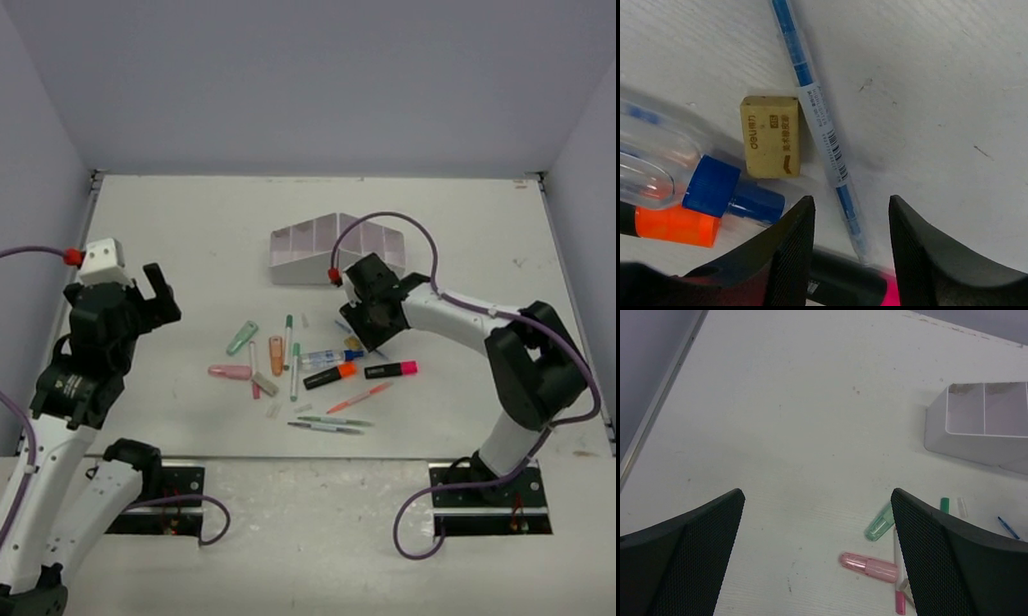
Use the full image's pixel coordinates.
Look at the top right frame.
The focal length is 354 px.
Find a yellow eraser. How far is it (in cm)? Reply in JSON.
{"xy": [772, 136], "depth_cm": 14.0}
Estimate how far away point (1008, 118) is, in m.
0.16
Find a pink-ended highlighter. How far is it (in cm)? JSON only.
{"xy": [861, 288], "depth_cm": 18.3}
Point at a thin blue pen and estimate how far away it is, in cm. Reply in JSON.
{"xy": [807, 95], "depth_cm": 13.9}
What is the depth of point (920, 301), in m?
0.08
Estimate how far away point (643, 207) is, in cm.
13.4
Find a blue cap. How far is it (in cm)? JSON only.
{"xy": [711, 186], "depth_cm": 13.6}
